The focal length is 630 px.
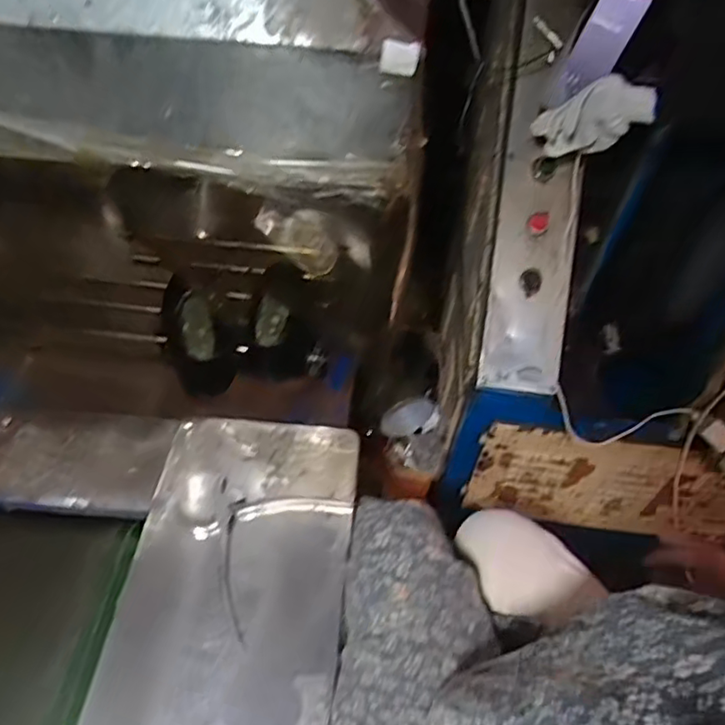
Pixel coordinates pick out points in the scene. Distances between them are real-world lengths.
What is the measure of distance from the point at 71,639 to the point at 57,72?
1.986ft

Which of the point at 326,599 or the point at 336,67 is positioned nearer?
the point at 336,67

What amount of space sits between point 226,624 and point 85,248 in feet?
2.255

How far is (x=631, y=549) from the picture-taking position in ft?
4.493

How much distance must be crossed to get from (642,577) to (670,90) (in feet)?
3.395

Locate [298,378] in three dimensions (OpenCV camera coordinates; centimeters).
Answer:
(-9.9, 2.5, 98.2)

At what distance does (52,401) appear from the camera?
922 millimetres

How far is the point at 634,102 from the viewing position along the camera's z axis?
0.830 metres

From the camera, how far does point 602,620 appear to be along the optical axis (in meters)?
0.408

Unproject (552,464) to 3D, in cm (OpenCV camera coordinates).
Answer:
(34.8, 18.7, 115.4)

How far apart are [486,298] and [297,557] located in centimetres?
54.2

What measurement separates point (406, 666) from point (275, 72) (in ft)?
1.770

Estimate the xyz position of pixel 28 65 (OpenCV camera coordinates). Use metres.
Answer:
(-0.297, -0.265, 0.562)

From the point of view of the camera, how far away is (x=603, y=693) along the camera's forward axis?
1.017 ft

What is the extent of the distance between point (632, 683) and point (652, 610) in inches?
3.57

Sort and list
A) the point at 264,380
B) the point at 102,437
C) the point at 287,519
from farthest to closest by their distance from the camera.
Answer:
1. the point at 264,380
2. the point at 102,437
3. the point at 287,519

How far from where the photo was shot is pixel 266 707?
0.582 m

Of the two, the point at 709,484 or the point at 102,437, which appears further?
the point at 709,484

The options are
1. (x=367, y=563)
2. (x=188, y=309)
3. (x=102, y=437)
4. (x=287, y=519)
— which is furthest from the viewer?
(x=188, y=309)

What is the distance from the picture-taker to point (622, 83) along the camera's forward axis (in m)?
0.833

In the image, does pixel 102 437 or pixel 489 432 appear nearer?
pixel 102 437

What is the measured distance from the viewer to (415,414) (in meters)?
1.291

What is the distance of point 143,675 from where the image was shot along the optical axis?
1.943ft
